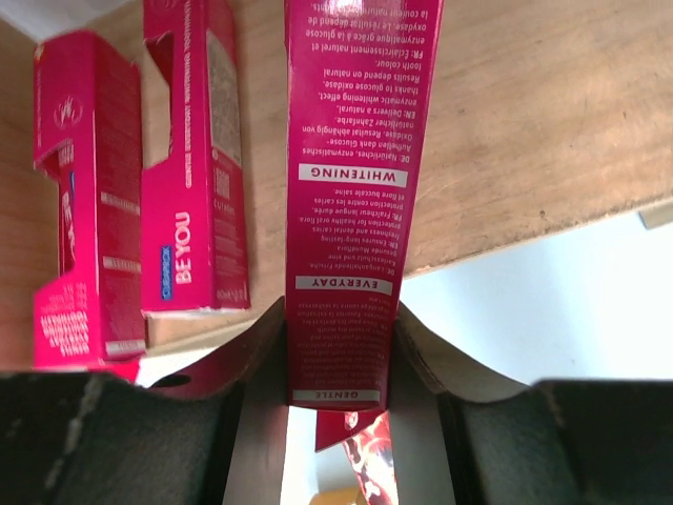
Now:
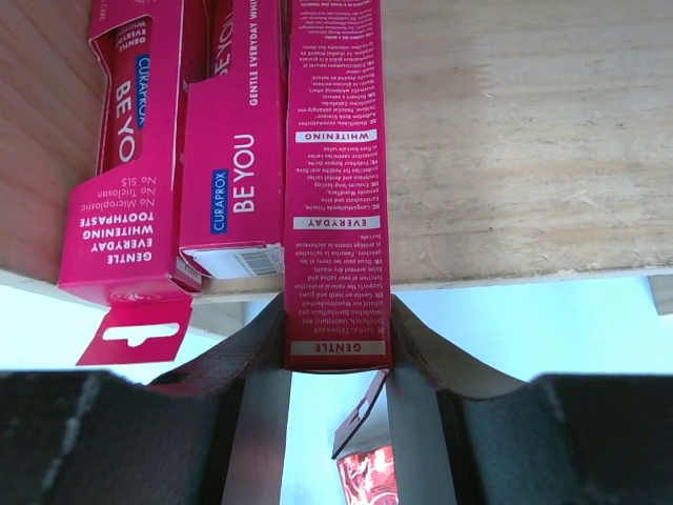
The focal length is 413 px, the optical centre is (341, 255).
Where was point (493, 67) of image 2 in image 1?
hidden
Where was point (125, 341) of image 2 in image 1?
hidden
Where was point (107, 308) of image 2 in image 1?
hidden
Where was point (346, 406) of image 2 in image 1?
hidden
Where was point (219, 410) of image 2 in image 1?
on the gripper
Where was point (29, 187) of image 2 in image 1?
out of view
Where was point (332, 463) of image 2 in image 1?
hidden
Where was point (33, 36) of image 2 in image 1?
out of view
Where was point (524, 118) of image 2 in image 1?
hidden
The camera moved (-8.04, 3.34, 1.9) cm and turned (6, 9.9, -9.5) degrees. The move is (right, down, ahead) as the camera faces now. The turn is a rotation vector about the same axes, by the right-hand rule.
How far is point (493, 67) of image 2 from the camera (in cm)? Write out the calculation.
In image 1: hidden, so can't triangulate
Depth by eye ~ 18.5 cm
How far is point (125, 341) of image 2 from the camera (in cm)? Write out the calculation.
In image 1: hidden, so can't triangulate
Depth by eye ~ 14.3 cm
